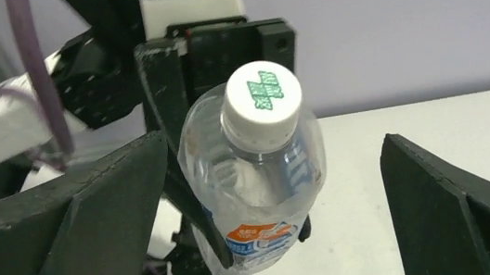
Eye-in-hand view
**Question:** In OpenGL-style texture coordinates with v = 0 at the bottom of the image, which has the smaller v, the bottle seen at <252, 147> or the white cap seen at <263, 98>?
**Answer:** The bottle.

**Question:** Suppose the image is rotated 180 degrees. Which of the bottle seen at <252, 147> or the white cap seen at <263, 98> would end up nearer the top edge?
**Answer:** The bottle.

